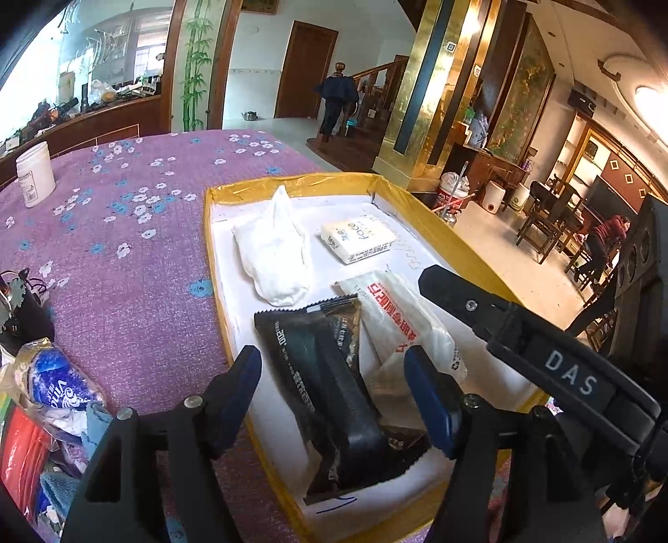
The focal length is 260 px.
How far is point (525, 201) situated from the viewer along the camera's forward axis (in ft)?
10.474

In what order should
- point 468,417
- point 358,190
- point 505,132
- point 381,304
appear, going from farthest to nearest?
point 505,132 > point 358,190 > point 381,304 > point 468,417

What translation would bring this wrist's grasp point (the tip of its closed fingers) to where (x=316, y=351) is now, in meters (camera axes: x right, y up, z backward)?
(-0.009, -0.003, -0.005)

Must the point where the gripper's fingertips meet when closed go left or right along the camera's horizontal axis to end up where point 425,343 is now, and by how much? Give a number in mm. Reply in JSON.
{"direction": "right", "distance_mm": 57}

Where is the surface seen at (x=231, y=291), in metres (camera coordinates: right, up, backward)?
(-0.083, -0.008, -0.198)

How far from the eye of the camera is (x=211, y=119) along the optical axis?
0.979 metres

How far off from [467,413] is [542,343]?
3.3 cm

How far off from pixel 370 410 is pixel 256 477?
0.257 feet

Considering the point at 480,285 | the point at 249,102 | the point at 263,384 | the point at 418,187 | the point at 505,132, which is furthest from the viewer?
the point at 249,102

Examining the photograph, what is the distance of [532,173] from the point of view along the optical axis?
10.898 feet

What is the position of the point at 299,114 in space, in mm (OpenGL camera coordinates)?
(-639, 3223, -4170)

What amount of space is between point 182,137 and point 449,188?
2.154 m

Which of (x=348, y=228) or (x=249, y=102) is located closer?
(x=348, y=228)

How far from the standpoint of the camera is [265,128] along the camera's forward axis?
3.334m

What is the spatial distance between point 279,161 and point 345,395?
1.391 ft

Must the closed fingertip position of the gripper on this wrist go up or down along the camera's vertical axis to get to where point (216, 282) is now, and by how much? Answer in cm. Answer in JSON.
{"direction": "up", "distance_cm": 3.4}

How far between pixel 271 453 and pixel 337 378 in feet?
0.207

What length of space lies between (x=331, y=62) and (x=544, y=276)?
4990mm

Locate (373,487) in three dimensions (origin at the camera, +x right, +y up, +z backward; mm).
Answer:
(23, -121, -114)

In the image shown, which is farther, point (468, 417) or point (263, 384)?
point (263, 384)

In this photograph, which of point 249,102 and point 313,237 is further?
point 249,102

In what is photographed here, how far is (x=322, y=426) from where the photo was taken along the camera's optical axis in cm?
10.9

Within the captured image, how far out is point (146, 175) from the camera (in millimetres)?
323

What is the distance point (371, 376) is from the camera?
0.501 feet

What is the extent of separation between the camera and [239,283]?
20.4cm

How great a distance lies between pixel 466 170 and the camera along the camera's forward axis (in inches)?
81.28

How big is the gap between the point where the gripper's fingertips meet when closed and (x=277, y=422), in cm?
6.0
